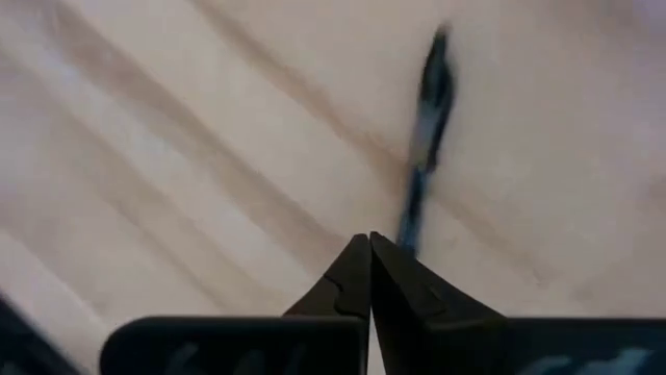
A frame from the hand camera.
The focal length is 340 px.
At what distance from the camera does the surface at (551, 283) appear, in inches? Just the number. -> 5.6
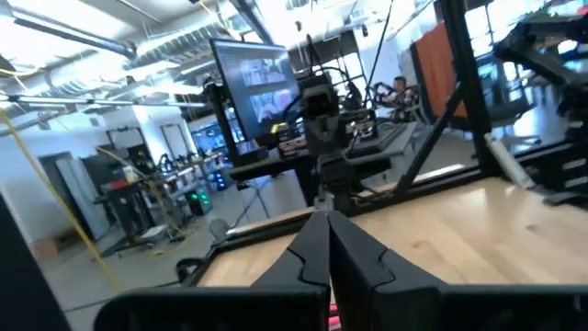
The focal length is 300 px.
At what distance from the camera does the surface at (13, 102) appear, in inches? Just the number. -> 161.8
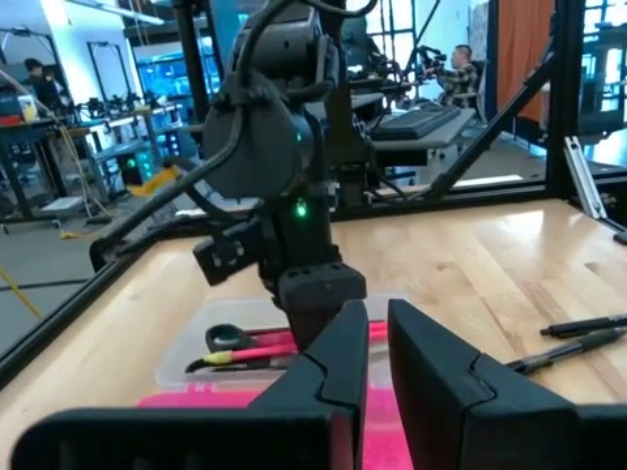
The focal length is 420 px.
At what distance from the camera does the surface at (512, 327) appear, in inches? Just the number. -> 15.7
